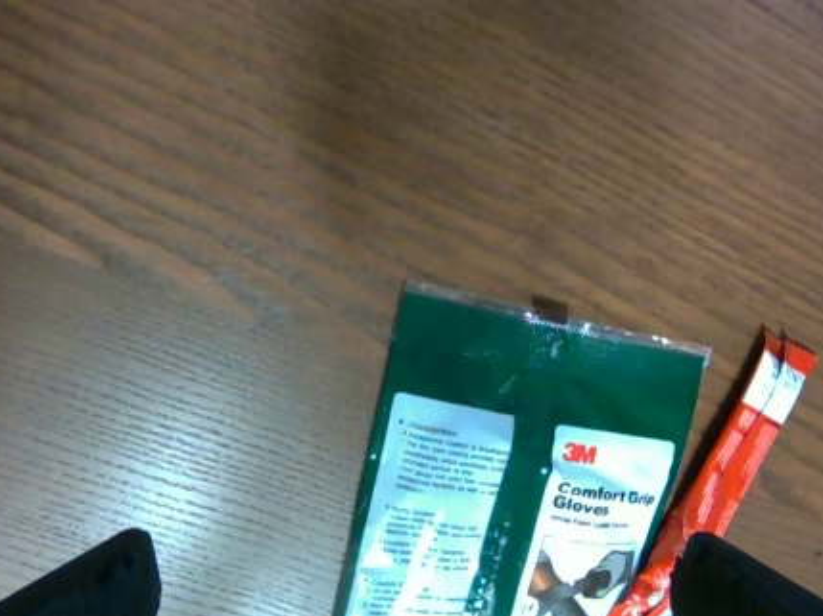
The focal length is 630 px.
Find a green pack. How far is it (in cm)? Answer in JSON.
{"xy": [536, 405], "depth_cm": 25.7}
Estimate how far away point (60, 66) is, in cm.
21.9
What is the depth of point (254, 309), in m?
0.243
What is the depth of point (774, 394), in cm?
27.3
